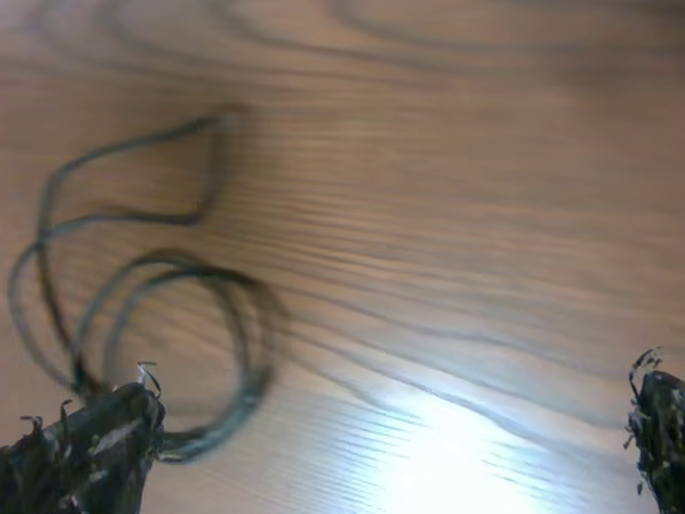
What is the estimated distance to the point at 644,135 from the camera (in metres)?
0.220

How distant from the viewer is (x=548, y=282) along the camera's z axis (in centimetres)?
24.3

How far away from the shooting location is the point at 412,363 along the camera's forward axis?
0.914ft

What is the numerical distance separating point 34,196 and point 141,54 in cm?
16.2

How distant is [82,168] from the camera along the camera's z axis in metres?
0.402

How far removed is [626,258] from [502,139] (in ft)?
0.287

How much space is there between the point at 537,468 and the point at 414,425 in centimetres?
7.0

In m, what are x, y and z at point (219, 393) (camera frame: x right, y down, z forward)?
(-0.085, 0.095, 0.344)

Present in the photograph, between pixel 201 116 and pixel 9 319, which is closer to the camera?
pixel 201 116

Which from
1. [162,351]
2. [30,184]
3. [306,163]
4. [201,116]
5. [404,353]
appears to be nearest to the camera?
[404,353]

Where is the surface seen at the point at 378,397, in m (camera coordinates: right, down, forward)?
(0.022, 0.085, 0.289)

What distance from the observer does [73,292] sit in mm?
412

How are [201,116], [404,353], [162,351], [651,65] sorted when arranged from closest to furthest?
1. [651,65]
2. [404,353]
3. [201,116]
4. [162,351]

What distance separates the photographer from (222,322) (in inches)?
13.43

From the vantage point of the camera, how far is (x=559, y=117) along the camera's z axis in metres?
0.237

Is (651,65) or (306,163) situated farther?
(306,163)

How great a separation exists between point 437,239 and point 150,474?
28.8 cm

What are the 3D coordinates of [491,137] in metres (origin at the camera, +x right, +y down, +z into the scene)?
(0.081, -0.065, 0.253)

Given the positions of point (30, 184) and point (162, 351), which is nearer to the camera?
point (162, 351)

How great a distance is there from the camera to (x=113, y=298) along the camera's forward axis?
15.36 inches

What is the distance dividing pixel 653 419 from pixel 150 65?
38.4cm

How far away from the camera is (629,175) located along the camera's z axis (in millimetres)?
224

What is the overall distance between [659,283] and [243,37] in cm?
29.1
